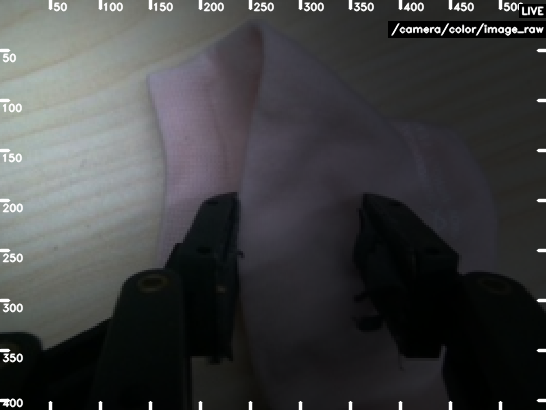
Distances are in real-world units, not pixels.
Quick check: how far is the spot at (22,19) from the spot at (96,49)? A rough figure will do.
Straight line: 3 centimetres.
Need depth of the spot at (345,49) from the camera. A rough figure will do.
Its depth is about 14 centimetres.
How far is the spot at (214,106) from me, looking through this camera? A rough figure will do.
Somewhere near 11 centimetres.
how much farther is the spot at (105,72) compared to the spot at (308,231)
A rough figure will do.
About 3 centimetres.
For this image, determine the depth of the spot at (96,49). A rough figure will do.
Close to 13 centimetres.
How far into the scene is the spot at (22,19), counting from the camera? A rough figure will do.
Approximately 13 centimetres.
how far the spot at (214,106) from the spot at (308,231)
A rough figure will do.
Approximately 5 centimetres.
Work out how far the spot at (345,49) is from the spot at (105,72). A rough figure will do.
My estimate is 9 centimetres.
